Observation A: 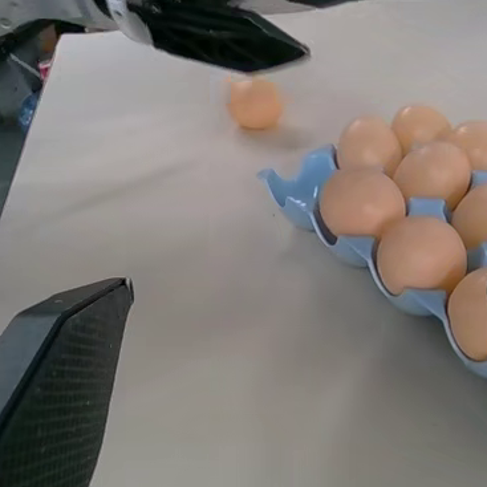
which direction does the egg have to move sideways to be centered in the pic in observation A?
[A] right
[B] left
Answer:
[B]
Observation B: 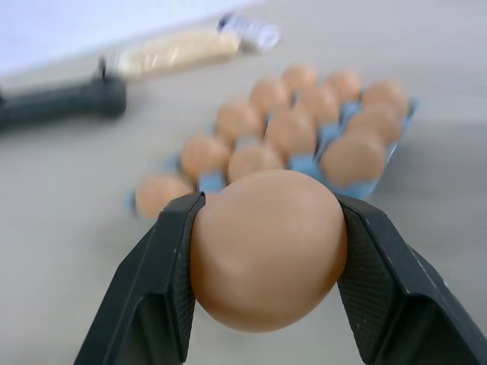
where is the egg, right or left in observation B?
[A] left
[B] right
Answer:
[B]
